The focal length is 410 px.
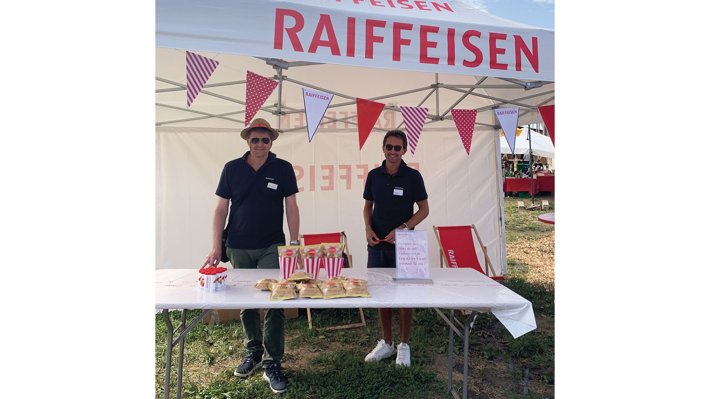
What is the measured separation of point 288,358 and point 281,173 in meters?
1.46

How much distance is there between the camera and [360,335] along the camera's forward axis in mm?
3641

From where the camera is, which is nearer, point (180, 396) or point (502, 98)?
point (180, 396)

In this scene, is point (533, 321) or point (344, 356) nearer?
point (533, 321)

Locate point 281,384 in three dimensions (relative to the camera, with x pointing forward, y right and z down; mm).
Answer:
(2586, -468, 1175)

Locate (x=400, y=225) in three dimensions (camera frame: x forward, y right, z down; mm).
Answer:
(3018, 335, 190)

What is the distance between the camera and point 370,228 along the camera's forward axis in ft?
10.1

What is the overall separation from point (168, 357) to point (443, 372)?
73.5 inches

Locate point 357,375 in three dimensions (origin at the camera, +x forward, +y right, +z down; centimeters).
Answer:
(284, 2, 123)

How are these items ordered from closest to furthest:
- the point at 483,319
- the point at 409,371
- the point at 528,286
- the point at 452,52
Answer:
the point at 452,52, the point at 409,371, the point at 483,319, the point at 528,286

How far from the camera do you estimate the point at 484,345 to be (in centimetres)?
347

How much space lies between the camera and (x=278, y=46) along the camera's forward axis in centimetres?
215

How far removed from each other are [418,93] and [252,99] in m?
2.45

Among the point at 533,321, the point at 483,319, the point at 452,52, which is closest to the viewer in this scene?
the point at 533,321

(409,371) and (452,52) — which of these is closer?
(452,52)

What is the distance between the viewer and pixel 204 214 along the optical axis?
4.62m

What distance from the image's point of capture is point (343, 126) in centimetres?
480

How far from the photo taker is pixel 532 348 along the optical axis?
3357 millimetres

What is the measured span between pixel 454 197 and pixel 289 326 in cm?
244

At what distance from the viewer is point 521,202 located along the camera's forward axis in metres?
12.8

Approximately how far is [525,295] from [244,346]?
325cm

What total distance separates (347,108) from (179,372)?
3.17 metres

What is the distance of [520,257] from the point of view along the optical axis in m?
6.93
